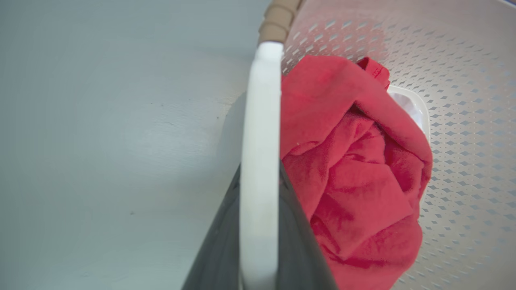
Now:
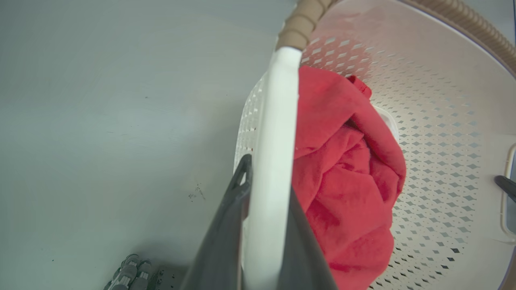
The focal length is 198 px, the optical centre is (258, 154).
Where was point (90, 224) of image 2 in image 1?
out of view
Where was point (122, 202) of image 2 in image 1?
out of view
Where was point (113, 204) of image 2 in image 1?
out of view
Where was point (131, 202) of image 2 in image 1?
out of view
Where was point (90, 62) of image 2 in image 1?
[52, 200]
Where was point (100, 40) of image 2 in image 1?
[64, 160]
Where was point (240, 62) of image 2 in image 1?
hidden
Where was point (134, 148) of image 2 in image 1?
out of view
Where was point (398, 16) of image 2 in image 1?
out of view
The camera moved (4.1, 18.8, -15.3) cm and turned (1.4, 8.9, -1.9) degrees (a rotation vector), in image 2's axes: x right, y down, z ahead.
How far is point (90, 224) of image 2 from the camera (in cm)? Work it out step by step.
Same point in image 1: out of view, so can't triangulate
Depth by eye ≈ 30.9 cm
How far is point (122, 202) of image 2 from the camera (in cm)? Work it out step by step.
Same point in image 1: out of view, so can't triangulate
Depth by eye ≈ 31.0 cm
